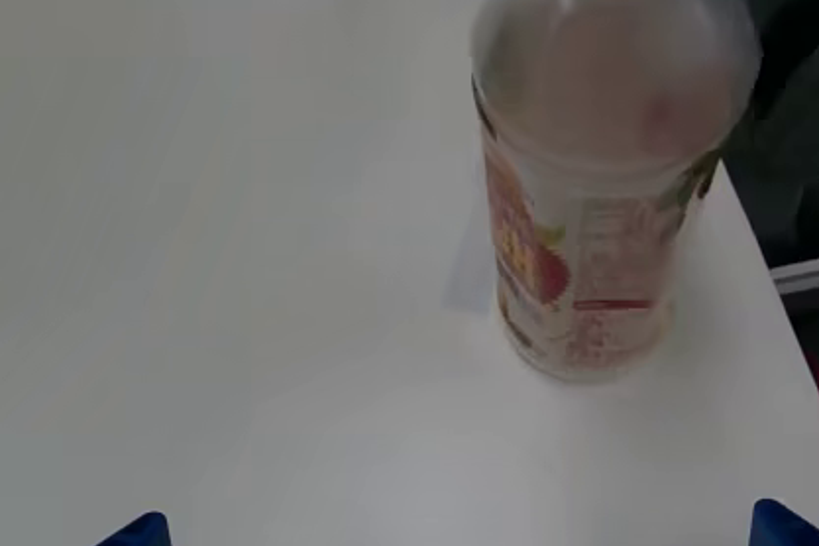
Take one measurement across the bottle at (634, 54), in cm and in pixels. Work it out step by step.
Physical size ~ 6.5 cm
Edge pixels: (474, 73), (755, 41)
Size in pixels = sqrt((755 - 474)**2 + (73 - 41)**2) = 283 px
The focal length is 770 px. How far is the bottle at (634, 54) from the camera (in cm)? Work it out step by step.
Distance from the camera = focal length * physical size / size in pixels = 770 * 6.5 / 283 = 17.7 cm
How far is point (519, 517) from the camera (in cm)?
28.4
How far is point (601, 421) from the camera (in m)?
0.295
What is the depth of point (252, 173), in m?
0.359
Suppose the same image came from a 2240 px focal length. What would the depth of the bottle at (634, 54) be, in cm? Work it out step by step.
Distance from the camera = focal length * physical size / size in pixels = 2240 * 6.5 / 283 = 51.4 cm
